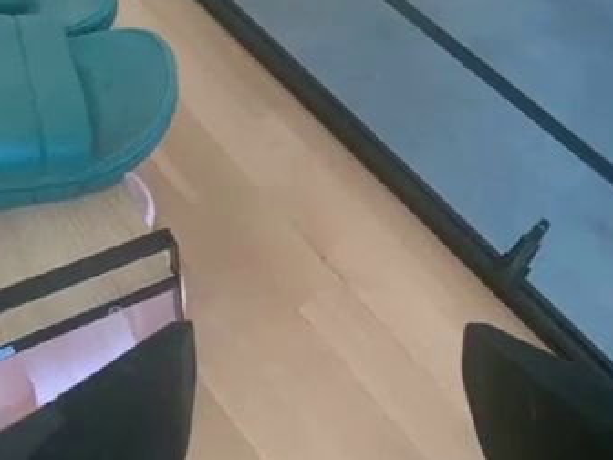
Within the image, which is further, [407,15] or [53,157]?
[407,15]

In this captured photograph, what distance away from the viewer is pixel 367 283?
0.49 meters

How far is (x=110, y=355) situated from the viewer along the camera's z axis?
36.7 centimetres

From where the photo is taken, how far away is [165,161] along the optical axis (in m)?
0.52

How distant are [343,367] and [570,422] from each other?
381mm

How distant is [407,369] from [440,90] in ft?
5.11

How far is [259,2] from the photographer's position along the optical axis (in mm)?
1954

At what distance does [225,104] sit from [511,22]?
6.004 ft

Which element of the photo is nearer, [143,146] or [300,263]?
[143,146]

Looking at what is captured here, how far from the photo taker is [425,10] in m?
2.07

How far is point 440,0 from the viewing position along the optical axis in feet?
6.91

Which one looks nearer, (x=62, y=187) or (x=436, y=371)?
(x=62, y=187)

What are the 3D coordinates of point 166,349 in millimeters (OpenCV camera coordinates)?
(-21, 18, 89)

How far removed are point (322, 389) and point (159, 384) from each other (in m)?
0.37

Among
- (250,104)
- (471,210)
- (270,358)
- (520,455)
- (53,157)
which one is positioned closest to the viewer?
(520,455)

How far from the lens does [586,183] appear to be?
1774 mm

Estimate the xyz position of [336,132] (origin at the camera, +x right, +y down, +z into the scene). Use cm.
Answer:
(2.8, -9.1, 56.7)

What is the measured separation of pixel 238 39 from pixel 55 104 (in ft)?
1.14

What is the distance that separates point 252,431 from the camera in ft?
1.35

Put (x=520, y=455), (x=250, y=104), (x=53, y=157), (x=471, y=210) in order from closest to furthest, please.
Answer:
(x=520, y=455) → (x=53, y=157) → (x=250, y=104) → (x=471, y=210)

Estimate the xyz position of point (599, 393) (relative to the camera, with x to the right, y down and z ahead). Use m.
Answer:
(0.038, 0.021, 0.078)

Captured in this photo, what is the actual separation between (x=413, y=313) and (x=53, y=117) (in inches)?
12.20

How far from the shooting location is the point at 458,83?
190.9cm
